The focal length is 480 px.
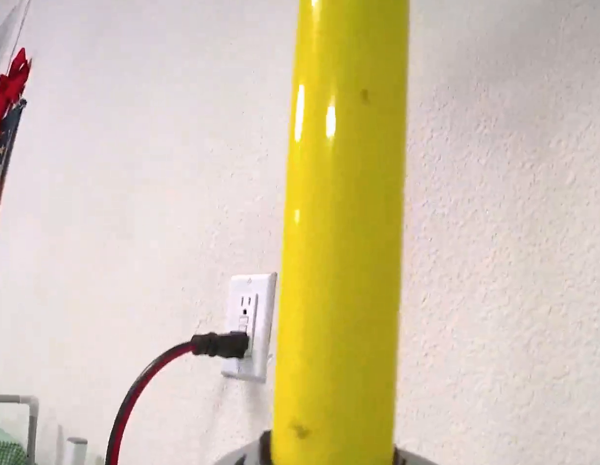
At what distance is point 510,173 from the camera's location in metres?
0.353

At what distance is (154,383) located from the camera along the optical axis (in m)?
0.595

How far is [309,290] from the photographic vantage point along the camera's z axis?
97 mm

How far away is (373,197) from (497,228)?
0.926ft

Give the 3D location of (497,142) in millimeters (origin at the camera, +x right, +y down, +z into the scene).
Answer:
(152, -73, 367)

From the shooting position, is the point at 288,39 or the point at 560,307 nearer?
the point at 560,307

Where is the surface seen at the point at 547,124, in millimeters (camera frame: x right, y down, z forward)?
(181, -84, 344)

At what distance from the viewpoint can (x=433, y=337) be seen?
357mm

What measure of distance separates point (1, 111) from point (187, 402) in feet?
4.532

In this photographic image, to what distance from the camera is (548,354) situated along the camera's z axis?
0.296 meters

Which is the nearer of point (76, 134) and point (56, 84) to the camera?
point (76, 134)

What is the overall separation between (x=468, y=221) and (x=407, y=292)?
0.242ft

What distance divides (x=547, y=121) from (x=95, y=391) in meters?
0.689

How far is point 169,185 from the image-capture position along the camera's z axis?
68.7cm

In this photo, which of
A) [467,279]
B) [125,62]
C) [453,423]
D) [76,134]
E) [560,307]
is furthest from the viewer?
[76,134]

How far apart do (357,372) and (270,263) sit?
0.418 metres

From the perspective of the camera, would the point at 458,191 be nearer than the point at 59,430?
Yes

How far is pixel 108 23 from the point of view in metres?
1.052

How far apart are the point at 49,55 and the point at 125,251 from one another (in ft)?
2.976

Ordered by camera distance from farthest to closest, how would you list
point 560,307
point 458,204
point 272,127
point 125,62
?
point 125,62 → point 272,127 → point 458,204 → point 560,307

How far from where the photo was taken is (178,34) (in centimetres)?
79.4

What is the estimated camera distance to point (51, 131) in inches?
44.30

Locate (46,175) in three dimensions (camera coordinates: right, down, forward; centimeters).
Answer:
(-56.5, -13.5, 107.8)
